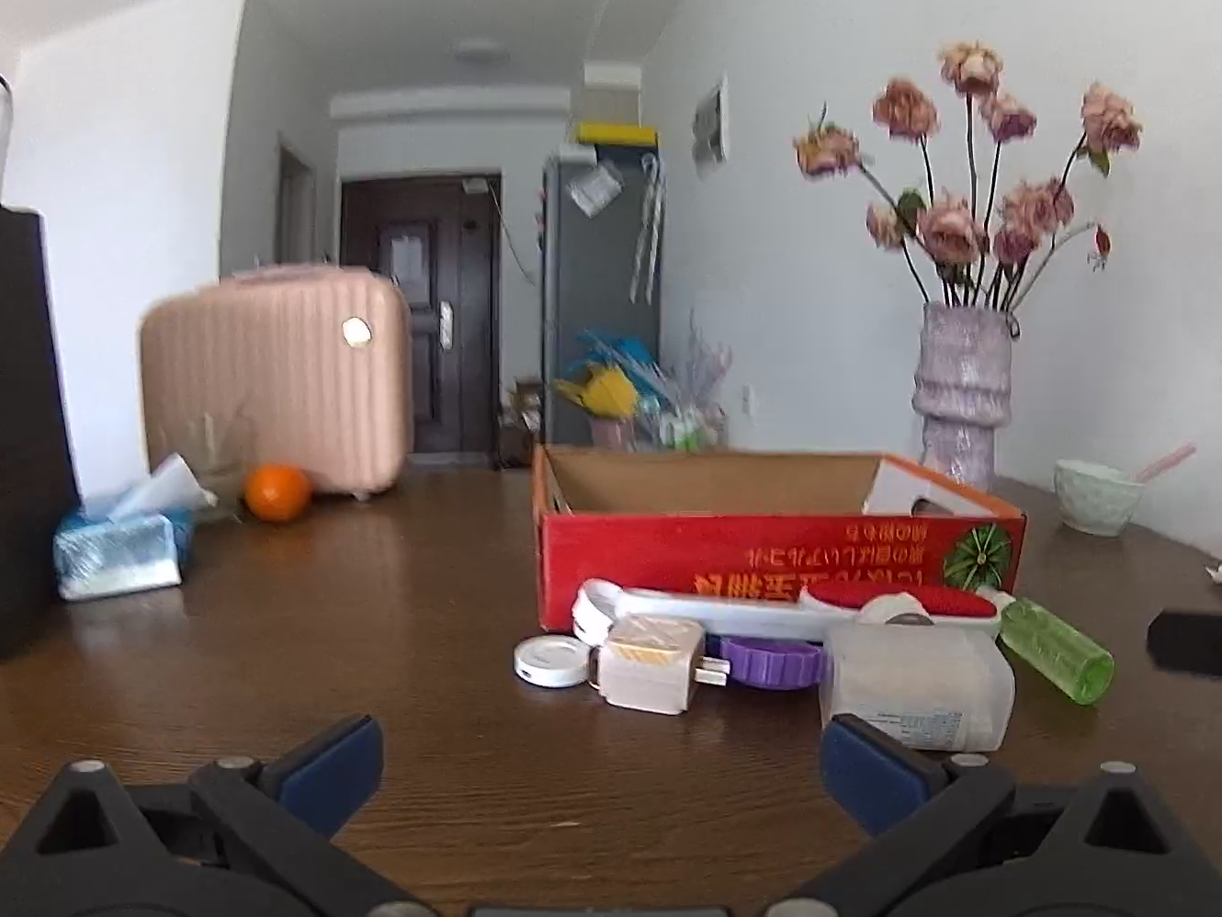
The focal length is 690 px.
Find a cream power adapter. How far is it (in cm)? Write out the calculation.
Position in the image: (648, 677)
Edges: (598, 659), (729, 671)
Size in pixels = √((729 - 598)² + (671 - 659)²) = 132 px
Real size ≈ 6.4 cm
Distance from the camera = focal length · real size / size in pixels = 690 · 6.4 / 132 = 33.5 cm
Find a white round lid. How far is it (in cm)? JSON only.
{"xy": [550, 662], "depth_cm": 34.0}
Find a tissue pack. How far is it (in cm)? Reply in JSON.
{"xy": [120, 548], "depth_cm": 42.0}
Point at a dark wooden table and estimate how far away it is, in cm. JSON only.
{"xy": [332, 673], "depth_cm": 34.2}
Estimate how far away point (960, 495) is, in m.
0.485
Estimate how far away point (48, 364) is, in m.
0.431
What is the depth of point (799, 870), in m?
0.211
